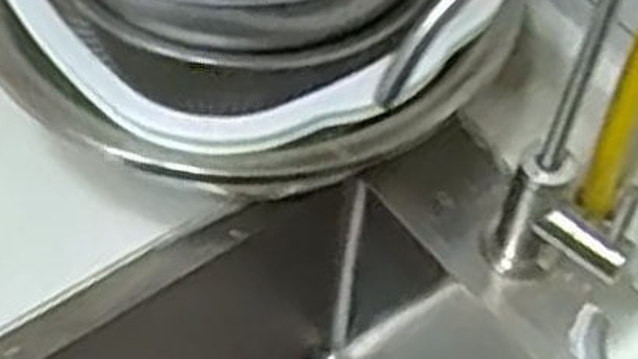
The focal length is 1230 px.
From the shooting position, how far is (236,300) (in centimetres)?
78.4

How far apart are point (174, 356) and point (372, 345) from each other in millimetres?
137

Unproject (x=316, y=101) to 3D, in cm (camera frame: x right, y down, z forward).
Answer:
(-0.1, -3.7, 57.6)

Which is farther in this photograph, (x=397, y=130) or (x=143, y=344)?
(x=143, y=344)

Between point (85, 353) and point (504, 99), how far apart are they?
29.6cm

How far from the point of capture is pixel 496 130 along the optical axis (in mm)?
743

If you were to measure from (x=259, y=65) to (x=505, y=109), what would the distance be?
0.206 m

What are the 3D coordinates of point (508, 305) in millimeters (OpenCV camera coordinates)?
(104, 69, 695)

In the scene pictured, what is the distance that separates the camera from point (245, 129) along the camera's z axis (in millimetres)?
568

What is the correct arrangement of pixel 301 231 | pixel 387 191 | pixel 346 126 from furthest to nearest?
pixel 301 231, pixel 387 191, pixel 346 126

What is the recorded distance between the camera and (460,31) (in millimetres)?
611

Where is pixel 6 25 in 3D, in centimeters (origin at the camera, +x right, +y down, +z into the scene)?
(-16.4, -8.1, 63.0)

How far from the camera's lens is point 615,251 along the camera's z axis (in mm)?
618

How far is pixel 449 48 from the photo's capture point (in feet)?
1.997

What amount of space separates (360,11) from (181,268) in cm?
17.7

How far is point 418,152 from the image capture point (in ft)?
2.337

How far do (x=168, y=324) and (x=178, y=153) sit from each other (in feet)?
0.702

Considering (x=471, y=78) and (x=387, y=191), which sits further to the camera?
(x=387, y=191)

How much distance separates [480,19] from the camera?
61.7 centimetres

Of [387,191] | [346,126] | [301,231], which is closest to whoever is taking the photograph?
[346,126]

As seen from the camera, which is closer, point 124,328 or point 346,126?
point 346,126

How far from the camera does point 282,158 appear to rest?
1.900ft

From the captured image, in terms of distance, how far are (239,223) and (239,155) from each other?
0.101m
